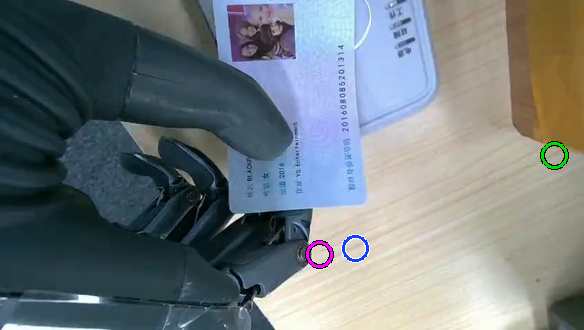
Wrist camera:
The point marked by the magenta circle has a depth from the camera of 21 cm.
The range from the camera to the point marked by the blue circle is 21 cm.
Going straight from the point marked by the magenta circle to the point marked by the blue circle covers 3 cm.
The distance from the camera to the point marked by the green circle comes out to 20 cm.
